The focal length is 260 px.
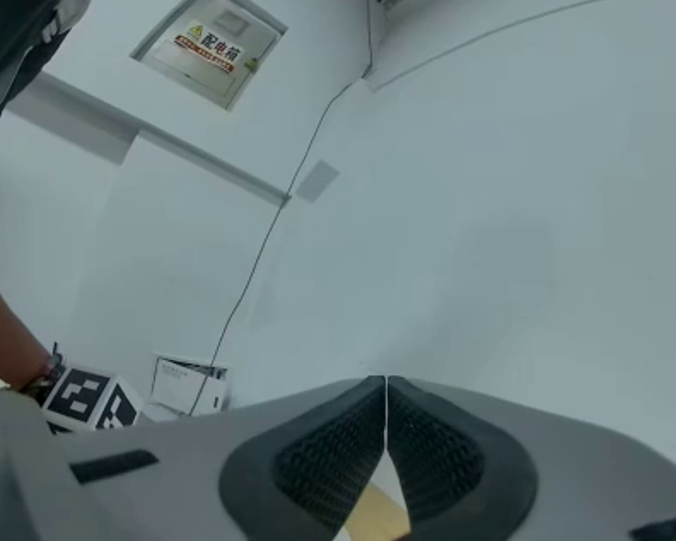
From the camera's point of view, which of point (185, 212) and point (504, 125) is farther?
point (185, 212)

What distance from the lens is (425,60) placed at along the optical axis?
2.670 feet

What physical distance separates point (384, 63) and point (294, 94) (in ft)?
1.680

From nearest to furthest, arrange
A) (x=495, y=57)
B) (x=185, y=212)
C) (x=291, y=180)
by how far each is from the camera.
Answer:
(x=495, y=57), (x=185, y=212), (x=291, y=180)

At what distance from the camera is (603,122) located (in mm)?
294

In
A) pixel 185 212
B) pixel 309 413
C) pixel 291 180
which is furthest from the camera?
pixel 291 180

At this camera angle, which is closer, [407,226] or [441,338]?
[441,338]

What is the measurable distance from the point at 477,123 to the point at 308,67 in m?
0.920

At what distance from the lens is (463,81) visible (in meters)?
0.631

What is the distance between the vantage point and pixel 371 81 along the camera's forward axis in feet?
3.671

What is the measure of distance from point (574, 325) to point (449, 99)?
0.732 meters

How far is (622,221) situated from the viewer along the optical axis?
26.2 cm

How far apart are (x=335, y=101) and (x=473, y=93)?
73.9 centimetres

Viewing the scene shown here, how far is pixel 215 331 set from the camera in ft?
3.390

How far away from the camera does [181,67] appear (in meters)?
0.798

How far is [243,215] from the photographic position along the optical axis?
104.8cm

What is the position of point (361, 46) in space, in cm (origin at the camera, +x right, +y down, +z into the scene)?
(7.9, -125.8, 115.5)

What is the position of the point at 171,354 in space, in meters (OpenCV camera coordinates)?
(-0.657, 0.330, 0.948)

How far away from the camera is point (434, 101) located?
71.4cm

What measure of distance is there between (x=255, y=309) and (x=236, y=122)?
2.629 feet

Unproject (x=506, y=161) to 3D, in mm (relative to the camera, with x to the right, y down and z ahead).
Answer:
(371, -244, 467)

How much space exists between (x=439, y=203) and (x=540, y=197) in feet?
0.807
